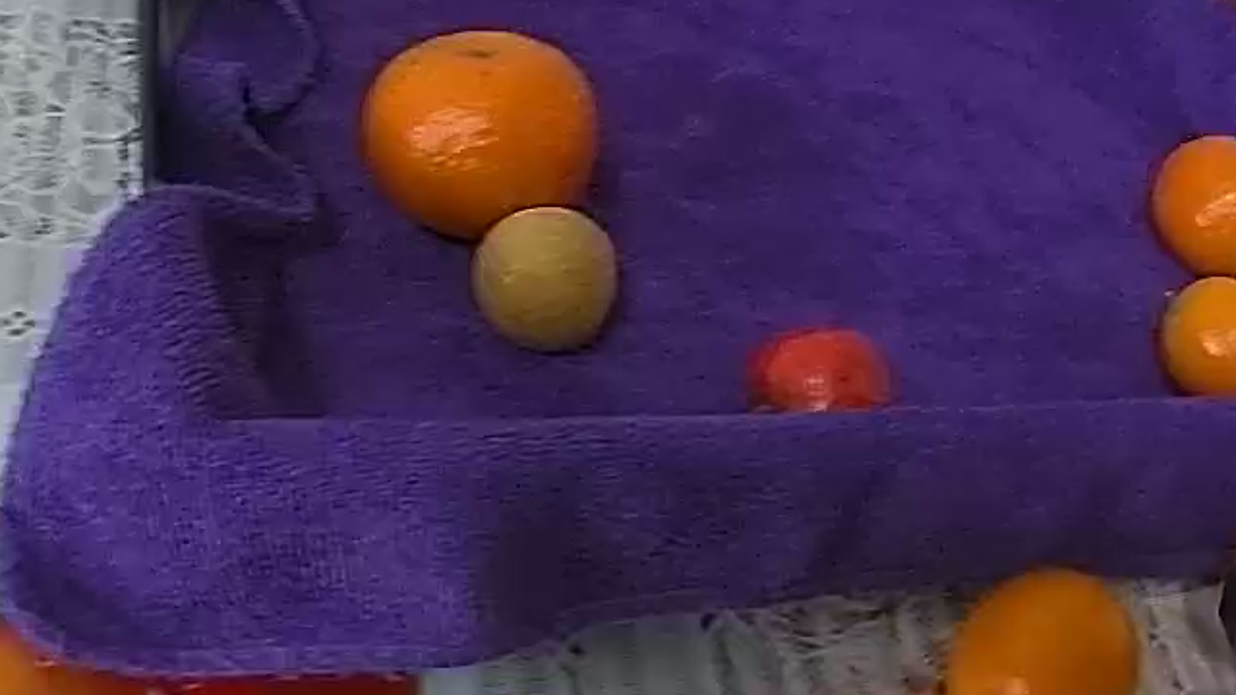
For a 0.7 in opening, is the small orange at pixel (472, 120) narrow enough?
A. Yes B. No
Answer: B.
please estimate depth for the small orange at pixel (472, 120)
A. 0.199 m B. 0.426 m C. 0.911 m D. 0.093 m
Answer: A.
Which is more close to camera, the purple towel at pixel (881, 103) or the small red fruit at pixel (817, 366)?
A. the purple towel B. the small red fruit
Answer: B.
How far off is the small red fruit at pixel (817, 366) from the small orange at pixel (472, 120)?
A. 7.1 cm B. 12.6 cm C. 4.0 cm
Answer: A.
